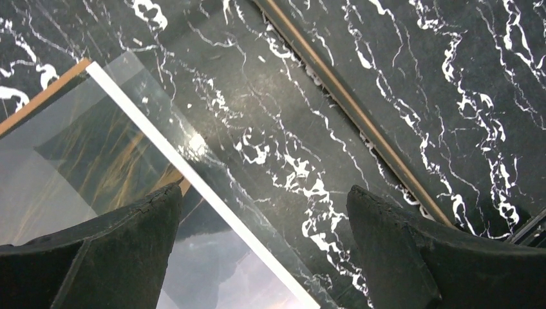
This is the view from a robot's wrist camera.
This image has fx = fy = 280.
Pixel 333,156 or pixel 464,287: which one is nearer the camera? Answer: pixel 464,287
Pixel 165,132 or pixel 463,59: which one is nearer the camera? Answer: pixel 165,132
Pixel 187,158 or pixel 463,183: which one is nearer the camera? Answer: pixel 187,158
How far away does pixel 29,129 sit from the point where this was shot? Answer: roughly 29 centimeters
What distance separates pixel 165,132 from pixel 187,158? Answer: roughly 4 centimeters
